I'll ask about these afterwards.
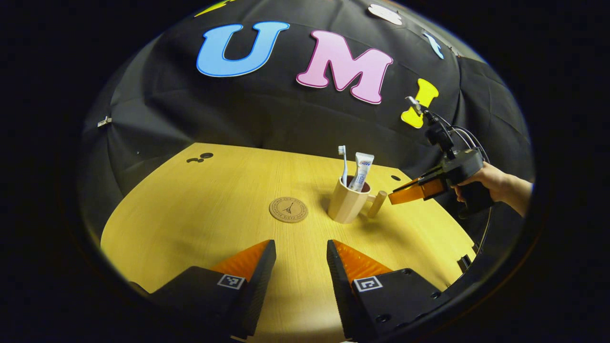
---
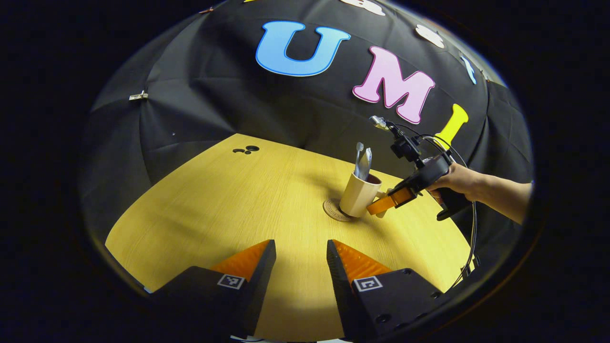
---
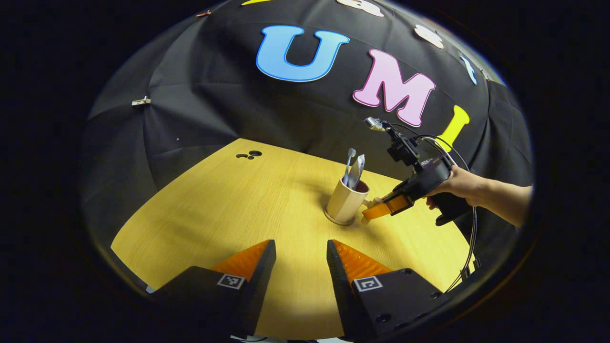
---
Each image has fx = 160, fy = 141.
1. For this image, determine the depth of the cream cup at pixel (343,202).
Roughly 32.7 cm.
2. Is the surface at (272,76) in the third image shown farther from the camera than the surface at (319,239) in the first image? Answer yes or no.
Yes.
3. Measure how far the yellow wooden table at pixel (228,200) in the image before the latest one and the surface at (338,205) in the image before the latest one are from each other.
Roughly 27.0 cm.
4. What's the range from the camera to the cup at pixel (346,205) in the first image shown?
Roughly 31.1 cm.
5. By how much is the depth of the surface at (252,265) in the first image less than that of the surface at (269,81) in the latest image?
37.0 cm.
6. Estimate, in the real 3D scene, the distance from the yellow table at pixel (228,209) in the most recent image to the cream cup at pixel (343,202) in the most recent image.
Roughly 25.2 cm.
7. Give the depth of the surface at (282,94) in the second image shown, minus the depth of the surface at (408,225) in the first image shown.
15.3 cm.
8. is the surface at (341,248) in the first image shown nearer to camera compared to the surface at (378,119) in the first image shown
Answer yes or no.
Yes.
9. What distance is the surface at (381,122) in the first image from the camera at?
Roughly 57.1 cm.
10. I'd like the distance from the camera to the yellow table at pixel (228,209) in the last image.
Roughly 29.3 cm.
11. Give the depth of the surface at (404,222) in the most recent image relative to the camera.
Roughly 40.5 cm.
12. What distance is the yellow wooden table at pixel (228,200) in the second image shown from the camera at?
Roughly 29.3 cm.
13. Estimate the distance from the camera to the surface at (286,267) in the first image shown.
Roughly 21.0 cm.
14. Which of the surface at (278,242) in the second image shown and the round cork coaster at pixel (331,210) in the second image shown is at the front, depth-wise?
The surface at (278,242) in the second image shown.
